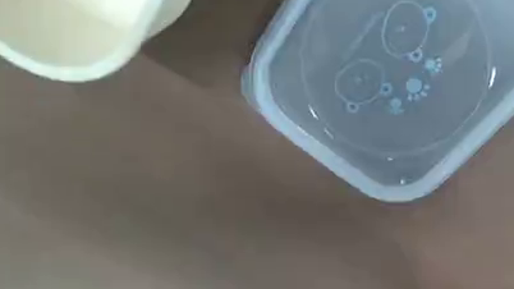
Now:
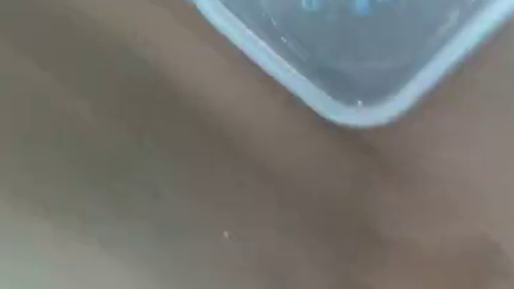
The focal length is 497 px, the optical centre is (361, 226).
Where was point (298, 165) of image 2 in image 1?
[346, 235]
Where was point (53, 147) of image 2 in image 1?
[141, 228]
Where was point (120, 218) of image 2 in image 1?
[194, 283]
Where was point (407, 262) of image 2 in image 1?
out of view
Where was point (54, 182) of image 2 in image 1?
[140, 256]
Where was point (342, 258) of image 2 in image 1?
out of view
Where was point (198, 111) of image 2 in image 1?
[262, 195]
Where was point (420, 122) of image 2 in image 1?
[450, 195]
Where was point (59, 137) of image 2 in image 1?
[146, 219]
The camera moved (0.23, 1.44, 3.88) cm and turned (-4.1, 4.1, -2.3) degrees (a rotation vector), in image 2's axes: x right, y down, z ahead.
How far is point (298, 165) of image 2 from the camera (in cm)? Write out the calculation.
Match in image 1: (346, 235)
Lens distortion: small
With the camera's turn undone = (346, 235) rotated by (4.1, -4.1, 2.3) degrees = (311, 198)
Disparity in y = 198 - 165 = 33 px
Pixels from centre = 198 - 226 = -28 px
Depth = (focal length * move down - pixels from centre * move ahead) / disparity = (497 * 1.44 - (-28) * 3.88) / 33 = (715.68 - (-108.64)) / 33 = 824.32 / 33 = 25.0 cm
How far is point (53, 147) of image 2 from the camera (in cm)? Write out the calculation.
Match in image 1: (141, 228)
Lens distortion: small
With the camera's turn undone = (141, 228) rotated by (4.1, -4.1, 2.3) degrees = (97, 182)
Disparity in x = 97 - 53 = 44 px
Pixels from centre = 97 - 361 = -264 px
Depth = (focal length * move right - pixels from centre * move ahead) / disparity = (497 * 0.23 - (-264) * 3.88) / 44 = (114.31 - (-1024.32)) / 44 = 1138.63 / 44 = 25.9 cm
